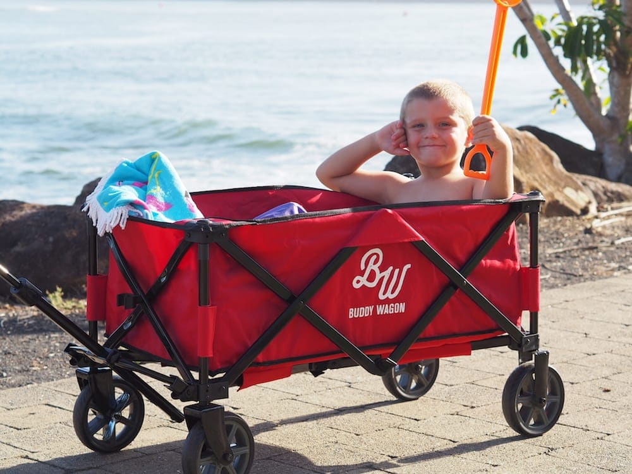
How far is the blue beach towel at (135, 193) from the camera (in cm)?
301.6
